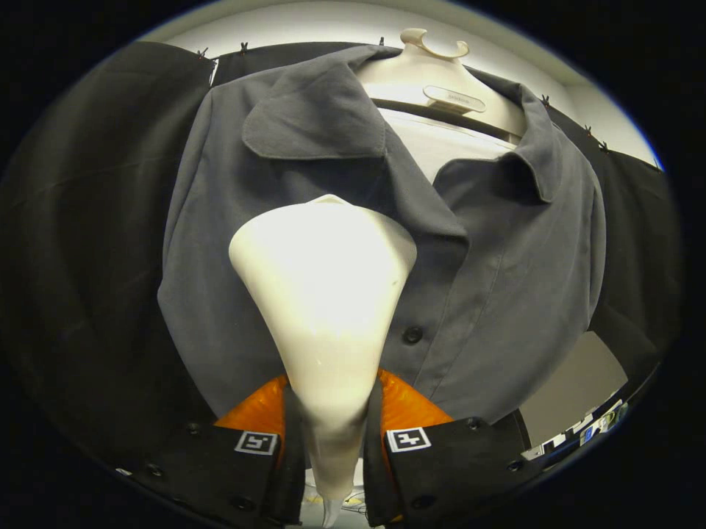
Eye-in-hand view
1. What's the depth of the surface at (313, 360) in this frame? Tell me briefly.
Somewhere near 0.102 metres.
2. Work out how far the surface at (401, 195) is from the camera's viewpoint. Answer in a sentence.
It's about 0.148 metres away.
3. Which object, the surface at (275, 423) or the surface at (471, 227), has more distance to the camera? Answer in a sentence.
The surface at (471, 227) lies farther out.
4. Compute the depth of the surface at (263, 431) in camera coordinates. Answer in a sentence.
The surface at (263, 431) sits about 0.067 metres away.
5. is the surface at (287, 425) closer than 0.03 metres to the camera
no
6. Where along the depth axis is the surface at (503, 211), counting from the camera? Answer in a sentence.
Its depth is about 0.186 metres.
